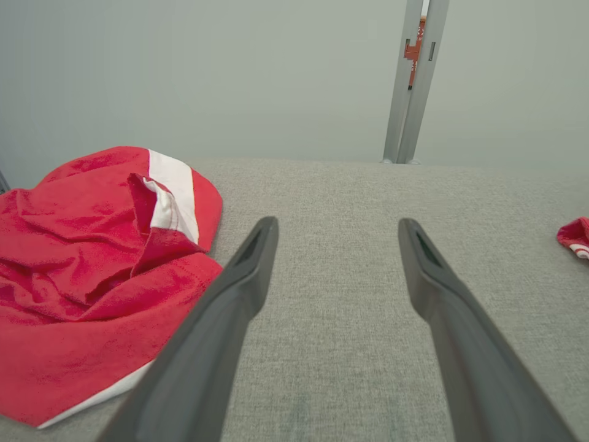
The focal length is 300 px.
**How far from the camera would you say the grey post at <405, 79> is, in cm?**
Estimated at 61 centimeters.

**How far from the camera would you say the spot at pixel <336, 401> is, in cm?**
Estimated at 16 centimeters.

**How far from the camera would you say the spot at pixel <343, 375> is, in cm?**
Estimated at 17 centimeters.

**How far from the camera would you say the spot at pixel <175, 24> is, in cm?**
Estimated at 58 centimeters.

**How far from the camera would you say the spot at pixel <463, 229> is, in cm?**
Estimated at 27 centimeters.

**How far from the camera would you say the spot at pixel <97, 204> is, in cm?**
Estimated at 26 centimeters.

